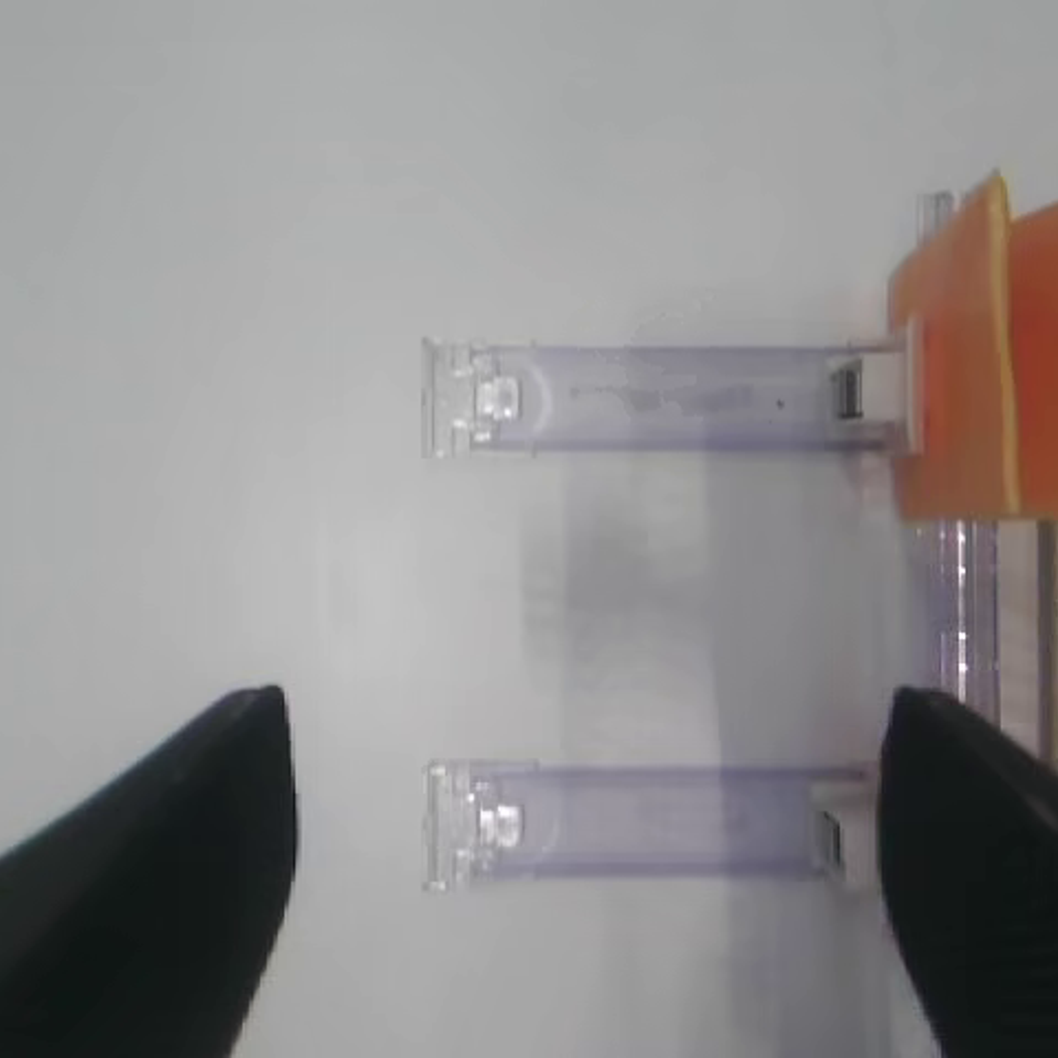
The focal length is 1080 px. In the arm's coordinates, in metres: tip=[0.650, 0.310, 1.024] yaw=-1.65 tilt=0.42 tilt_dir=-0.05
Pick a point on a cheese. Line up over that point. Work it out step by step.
Cheese: at (1021, 351)
Spot straight below the gripper: (586, 599)
Offset right in the image ~ 0.116 m
Offset up in the image ~ 0.069 m
Image right, in the arm's axes = (cos(yaw), sin(yaw)) = (cos(-1.65), sin(-1.65)) = (-0.079, -0.997)
Image up, in the arm's axes = (-sin(yaw), cos(yaw)) = (0.997, -0.079)
Move = offset right * image right + offset up * image up = 0.116 * (-0.079, -0.997) + 0.069 * (0.997, -0.079) = (0.060, -0.121) m
New position = tip + move = (0.650, 0.310) + (0.060, -0.121) = (0.710, 0.189) m
Distance to move = sqrt(0.060**2 + (-0.121)**2) = 0.135 m
Lined up before moving (within 0.02 m)? 0.135 >= 0.02, so no
